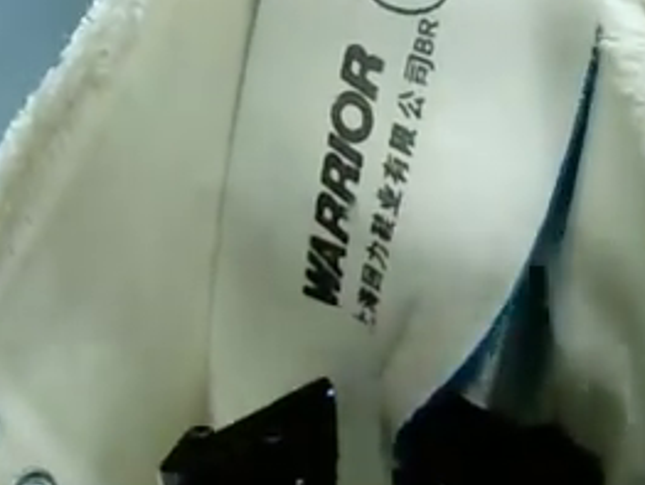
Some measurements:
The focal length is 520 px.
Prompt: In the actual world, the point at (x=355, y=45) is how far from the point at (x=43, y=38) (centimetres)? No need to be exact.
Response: 16

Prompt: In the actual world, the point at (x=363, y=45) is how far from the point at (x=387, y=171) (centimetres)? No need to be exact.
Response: 2

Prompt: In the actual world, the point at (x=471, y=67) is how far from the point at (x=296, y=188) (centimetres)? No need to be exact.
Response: 4

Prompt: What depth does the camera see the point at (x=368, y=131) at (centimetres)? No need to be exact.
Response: 9

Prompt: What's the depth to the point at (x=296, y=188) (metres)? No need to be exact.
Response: 0.09

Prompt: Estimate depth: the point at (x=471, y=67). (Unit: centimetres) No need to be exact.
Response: 8

